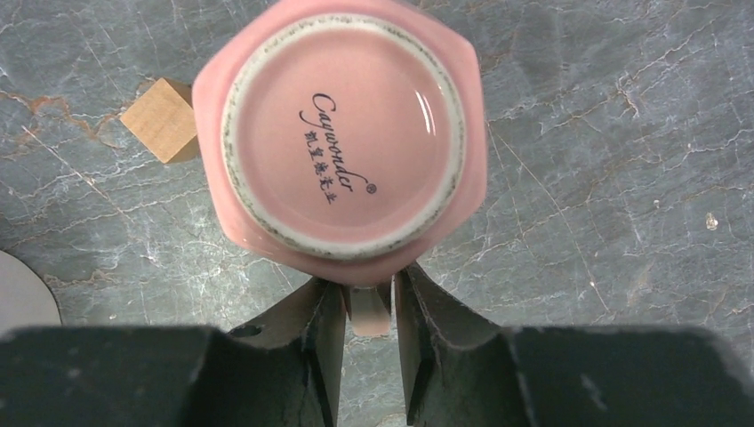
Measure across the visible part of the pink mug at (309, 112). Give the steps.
Real size: about 6.8 cm
Edges: (222, 48), (461, 223)
Apparent size = sqrt((461 - 222)^2 + (223 - 48)^2) = 296 px
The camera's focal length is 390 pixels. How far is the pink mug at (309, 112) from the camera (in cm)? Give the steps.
Distance = focal length * real size / apparent size = 390 * 6.8 / 296 = 9.0 cm
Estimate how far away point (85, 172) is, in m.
0.178
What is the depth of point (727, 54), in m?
0.188
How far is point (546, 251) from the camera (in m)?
0.202
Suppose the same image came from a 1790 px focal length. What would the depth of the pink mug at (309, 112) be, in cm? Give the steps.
Distance = focal length * real size / apparent size = 1790 * 6.8 / 296 = 41.1 cm
